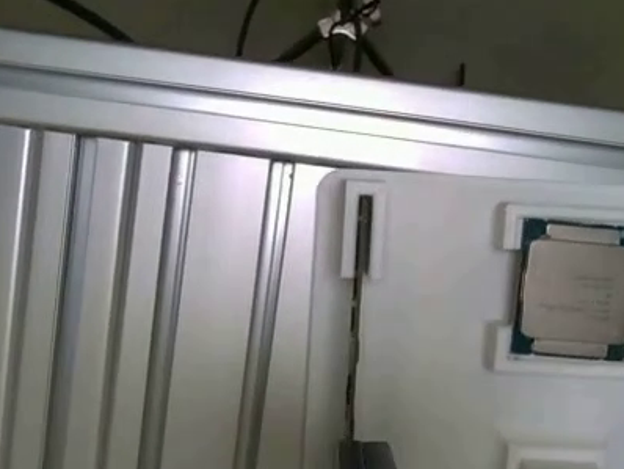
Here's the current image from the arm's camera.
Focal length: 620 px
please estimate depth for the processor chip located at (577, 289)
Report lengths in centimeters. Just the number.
22.8
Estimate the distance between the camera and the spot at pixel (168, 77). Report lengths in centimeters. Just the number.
24.3
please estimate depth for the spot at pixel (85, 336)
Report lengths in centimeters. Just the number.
24.8
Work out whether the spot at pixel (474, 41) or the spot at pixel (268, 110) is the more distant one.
spot at pixel (474, 41)
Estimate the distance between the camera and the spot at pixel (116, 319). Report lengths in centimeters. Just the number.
25.0
